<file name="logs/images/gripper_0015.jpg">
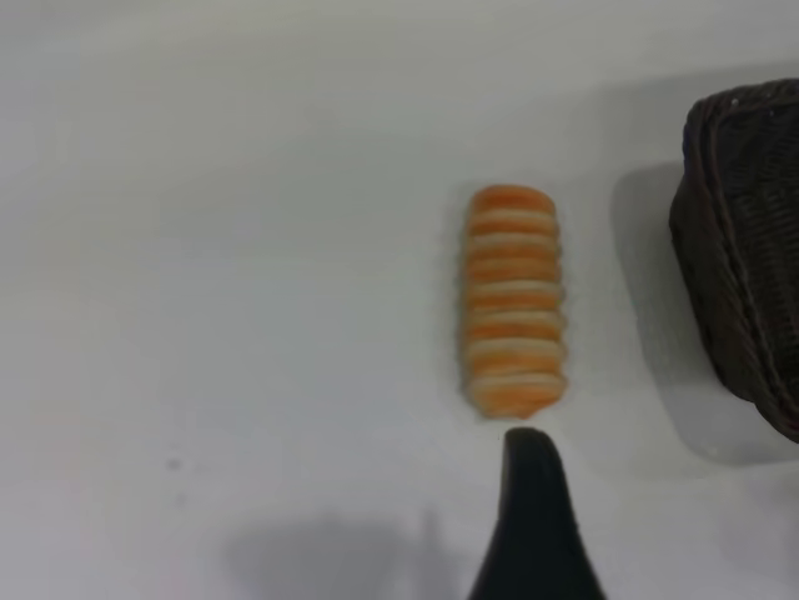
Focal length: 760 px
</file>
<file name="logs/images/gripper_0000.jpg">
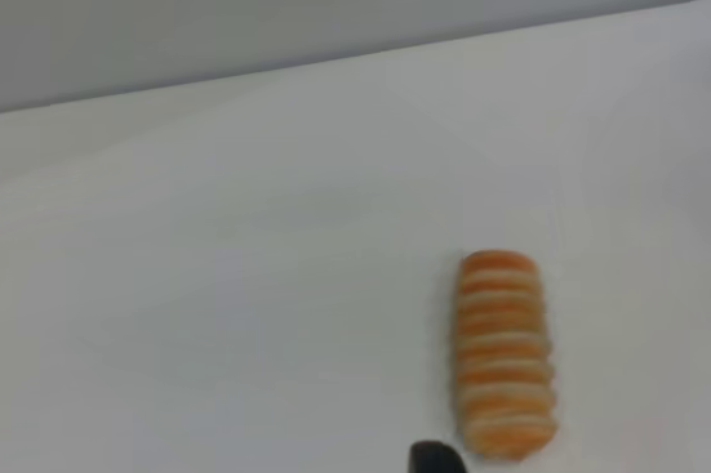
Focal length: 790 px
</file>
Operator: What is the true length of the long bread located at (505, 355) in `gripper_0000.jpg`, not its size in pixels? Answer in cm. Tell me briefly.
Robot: Around 14.7 cm long.
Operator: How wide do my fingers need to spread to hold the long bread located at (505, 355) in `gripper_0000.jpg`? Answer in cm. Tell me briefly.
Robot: That'd be about 6.2 cm.
